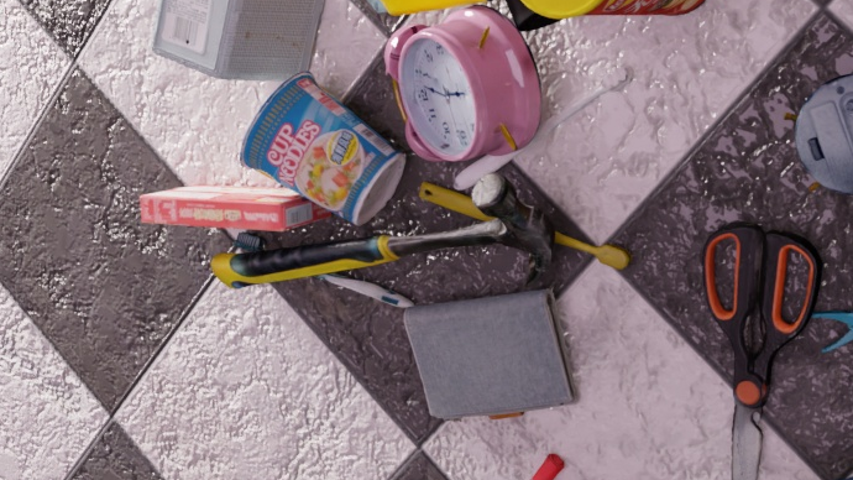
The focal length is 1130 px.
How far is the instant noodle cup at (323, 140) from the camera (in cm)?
93.9
